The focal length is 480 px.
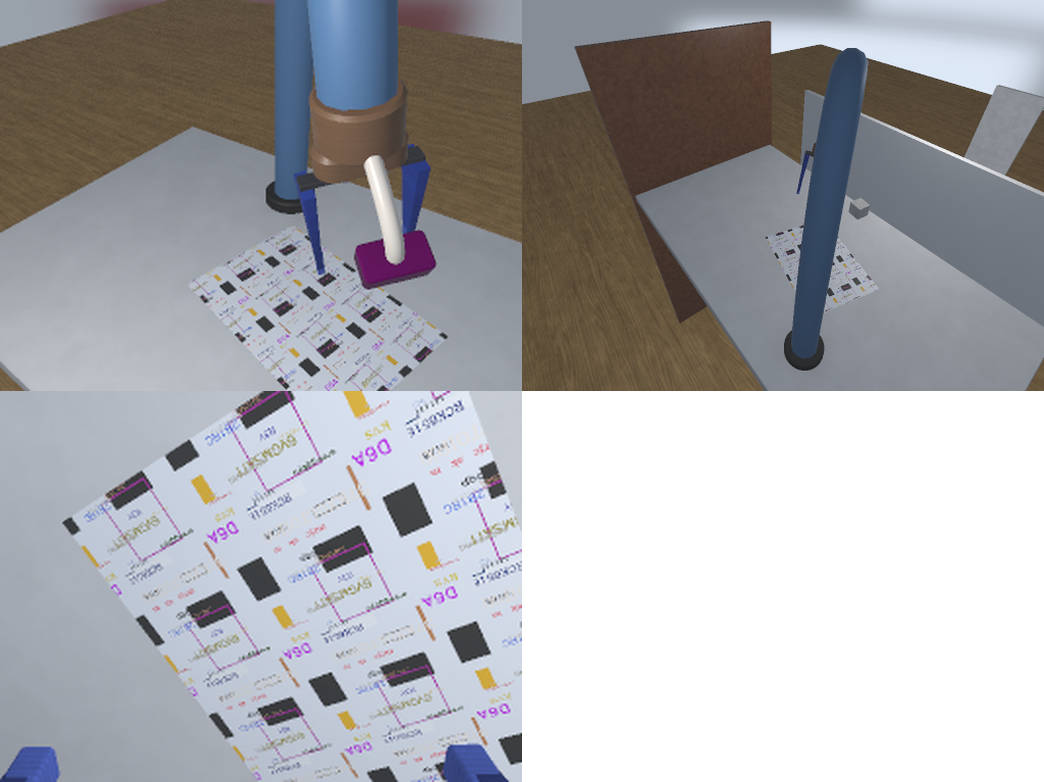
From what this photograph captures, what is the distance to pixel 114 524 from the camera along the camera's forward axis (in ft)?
0.873

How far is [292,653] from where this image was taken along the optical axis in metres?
0.288

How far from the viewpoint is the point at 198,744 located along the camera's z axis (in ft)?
1.101

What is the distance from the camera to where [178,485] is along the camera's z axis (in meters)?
0.250

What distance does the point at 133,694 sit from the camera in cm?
32.4

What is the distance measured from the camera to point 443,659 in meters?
0.275
